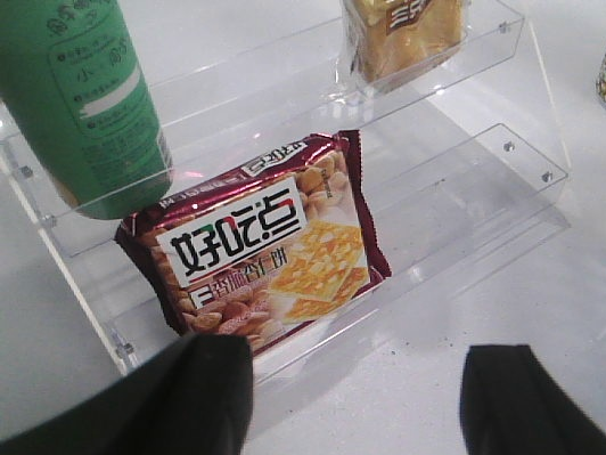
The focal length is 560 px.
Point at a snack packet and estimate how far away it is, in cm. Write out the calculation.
Pixel: (256, 251)
Opposite edges: (159, 298), (366, 205)
Size in pixels = √((366 − 159)² + (298 − 205)²) = 227 px
Real size ≈ 13.6 cm
Depth = focal length × real size ÷ size in pixels = 560 × 13.6 ÷ 227 = 33.6 cm
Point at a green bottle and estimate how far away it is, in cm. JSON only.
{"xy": [74, 91], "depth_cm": 25.7}
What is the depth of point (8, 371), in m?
0.373
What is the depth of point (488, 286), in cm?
41.8
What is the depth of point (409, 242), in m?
0.443
